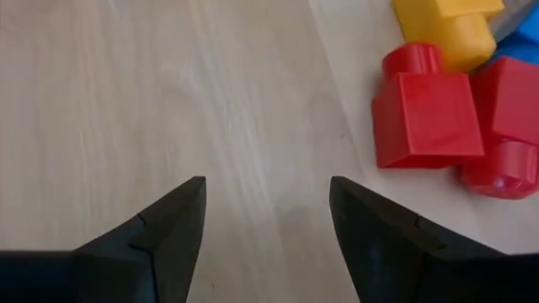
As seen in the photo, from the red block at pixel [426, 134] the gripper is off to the left.
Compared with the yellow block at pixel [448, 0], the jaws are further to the left in the image.
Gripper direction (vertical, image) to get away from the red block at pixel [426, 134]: down.
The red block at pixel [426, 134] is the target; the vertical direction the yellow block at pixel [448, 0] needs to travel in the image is down.
